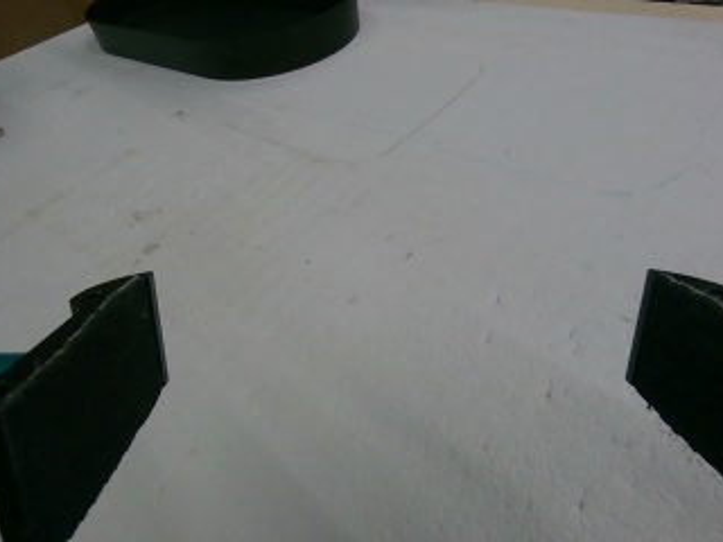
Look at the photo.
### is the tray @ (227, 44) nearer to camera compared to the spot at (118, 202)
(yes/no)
no

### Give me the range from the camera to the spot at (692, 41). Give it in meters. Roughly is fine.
0.31 m

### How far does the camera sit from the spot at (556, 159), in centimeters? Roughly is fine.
24 cm

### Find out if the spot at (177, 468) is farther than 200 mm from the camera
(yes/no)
no

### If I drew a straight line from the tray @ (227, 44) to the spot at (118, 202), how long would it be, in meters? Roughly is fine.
0.15 m

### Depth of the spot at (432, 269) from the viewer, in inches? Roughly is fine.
8 in

